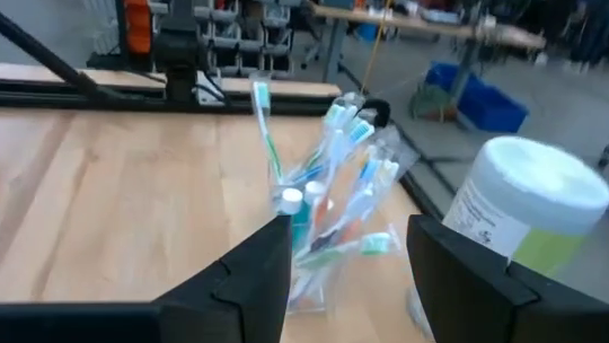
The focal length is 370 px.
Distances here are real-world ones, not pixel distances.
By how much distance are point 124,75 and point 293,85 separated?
0.374 m

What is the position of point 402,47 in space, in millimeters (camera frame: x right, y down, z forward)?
(1233, -1557, 4528)

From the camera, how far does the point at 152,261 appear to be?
0.416 meters

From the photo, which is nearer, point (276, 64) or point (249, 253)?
point (249, 253)

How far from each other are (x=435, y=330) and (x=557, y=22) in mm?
5800

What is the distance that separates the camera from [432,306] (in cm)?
8.8

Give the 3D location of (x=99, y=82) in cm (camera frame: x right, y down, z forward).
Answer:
(-40.4, -17.5, 72.3)

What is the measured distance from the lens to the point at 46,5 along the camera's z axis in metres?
3.424

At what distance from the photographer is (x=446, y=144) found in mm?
2599

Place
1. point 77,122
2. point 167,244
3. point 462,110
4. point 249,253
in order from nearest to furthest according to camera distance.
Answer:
point 249,253 < point 167,244 < point 77,122 < point 462,110

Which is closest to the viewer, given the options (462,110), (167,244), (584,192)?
(584,192)

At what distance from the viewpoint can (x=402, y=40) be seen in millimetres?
4902

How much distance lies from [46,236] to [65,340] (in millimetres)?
472

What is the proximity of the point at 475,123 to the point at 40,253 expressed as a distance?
122.38 inches

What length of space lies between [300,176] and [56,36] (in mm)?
3266

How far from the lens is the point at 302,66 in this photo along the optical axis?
3161mm

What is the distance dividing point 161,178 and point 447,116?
9.469 ft

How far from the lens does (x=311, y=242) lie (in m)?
0.382

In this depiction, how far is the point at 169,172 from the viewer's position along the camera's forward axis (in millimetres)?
549

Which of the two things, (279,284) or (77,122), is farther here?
(77,122)

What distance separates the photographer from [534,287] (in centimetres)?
6.3

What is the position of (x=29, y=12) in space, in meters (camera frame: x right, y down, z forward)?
(-2.388, -1.380, 3.183)

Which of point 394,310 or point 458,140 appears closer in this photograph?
point 394,310
